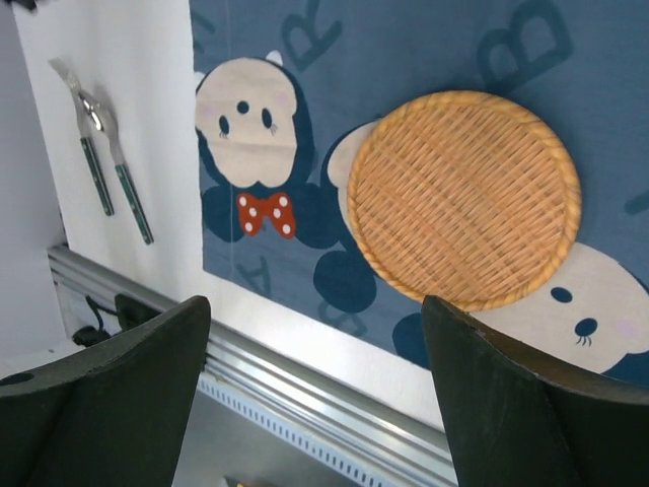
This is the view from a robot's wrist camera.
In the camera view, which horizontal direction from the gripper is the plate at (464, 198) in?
Right.
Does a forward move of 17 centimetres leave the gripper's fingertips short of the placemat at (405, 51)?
Yes.
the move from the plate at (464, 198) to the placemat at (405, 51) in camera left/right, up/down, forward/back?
5 centimetres to the left, then 11 centimetres up, then 1 centimetre back.
